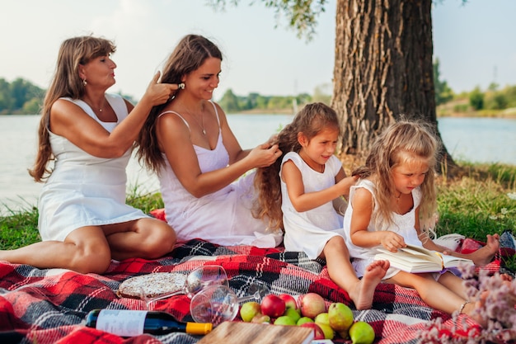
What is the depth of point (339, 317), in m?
2.26
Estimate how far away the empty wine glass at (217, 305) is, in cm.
232.0
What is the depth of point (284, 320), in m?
2.25
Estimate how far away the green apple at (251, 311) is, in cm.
236.9
